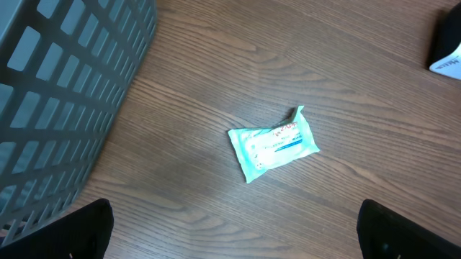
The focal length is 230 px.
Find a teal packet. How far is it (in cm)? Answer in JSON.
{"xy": [268, 147], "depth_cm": 35.0}
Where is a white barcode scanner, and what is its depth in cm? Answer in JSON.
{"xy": [445, 64], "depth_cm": 38.6}
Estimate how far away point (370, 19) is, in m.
0.408
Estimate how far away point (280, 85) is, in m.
0.387
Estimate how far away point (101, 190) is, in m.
0.353
